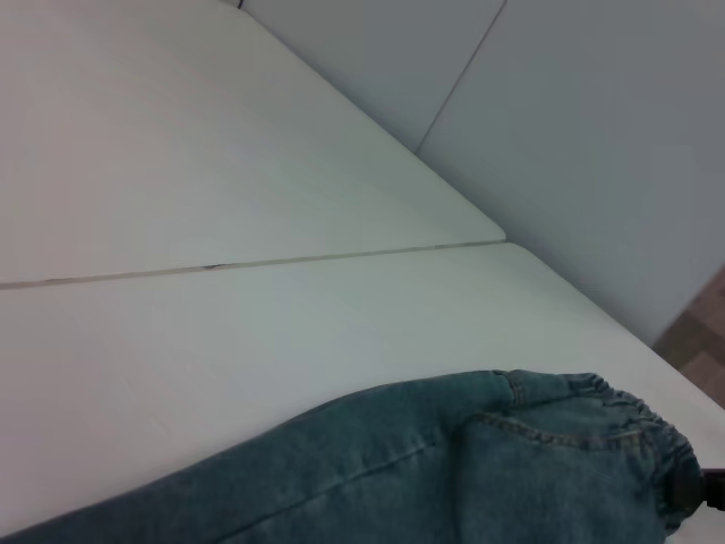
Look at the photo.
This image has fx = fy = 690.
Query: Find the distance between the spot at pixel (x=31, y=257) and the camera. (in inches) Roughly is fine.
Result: Looks like 15 inches.
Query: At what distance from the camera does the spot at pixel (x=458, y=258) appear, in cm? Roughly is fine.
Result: Roughly 68 centimetres from the viewpoint.
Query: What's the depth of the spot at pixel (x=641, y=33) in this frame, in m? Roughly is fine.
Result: I'd say 0.73 metres.
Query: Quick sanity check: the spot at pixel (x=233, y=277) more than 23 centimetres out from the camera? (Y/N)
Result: Y
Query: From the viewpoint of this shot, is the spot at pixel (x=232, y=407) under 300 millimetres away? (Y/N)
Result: N
